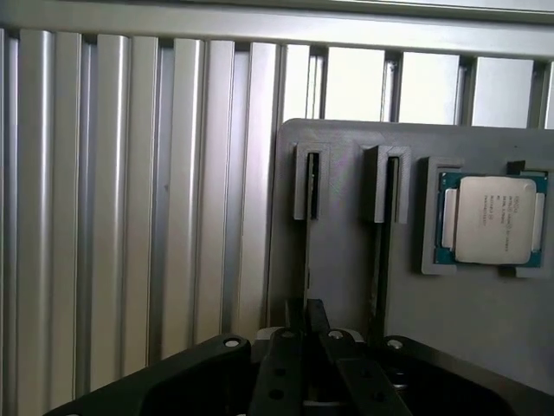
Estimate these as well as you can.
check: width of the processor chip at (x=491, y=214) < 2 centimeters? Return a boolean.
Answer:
False
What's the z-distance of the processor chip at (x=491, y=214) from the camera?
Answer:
163 millimeters
